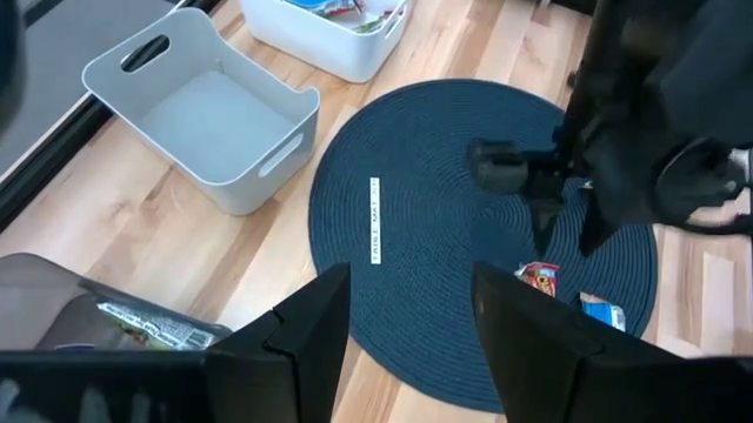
**Question:** To put the white bin @ column 220, row 116 at the image centre by sliding the object itself, should it move left or right?
**Answer:** right

**Question:** When adding a border on one side to centre the white bin @ column 220, row 116, which side is left without a border, right or left?
**Answer:** right

